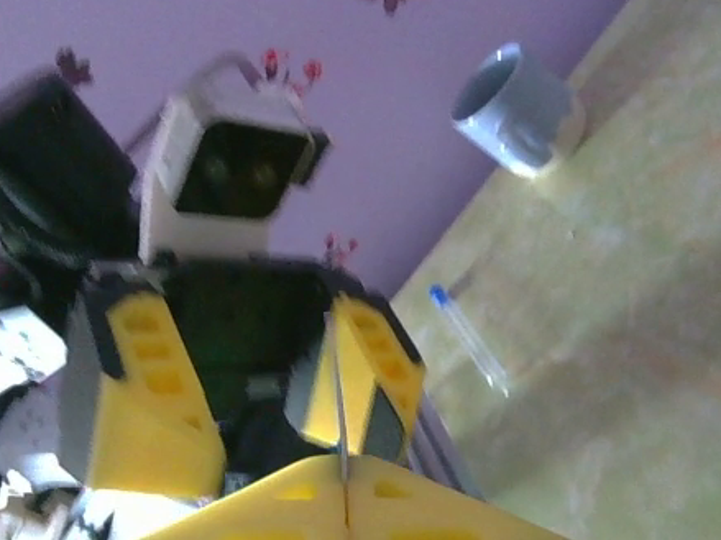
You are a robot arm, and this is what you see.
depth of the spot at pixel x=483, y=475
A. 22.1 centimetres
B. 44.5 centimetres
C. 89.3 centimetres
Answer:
B.
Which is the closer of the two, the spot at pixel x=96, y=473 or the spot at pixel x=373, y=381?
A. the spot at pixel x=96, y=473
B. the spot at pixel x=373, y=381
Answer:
A.
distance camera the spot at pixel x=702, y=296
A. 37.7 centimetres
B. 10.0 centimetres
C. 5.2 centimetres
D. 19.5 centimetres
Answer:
A.
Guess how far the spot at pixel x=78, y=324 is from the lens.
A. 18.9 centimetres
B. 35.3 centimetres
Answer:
A.
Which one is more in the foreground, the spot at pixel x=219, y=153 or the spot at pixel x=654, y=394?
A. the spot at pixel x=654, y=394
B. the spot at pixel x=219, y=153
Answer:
B.
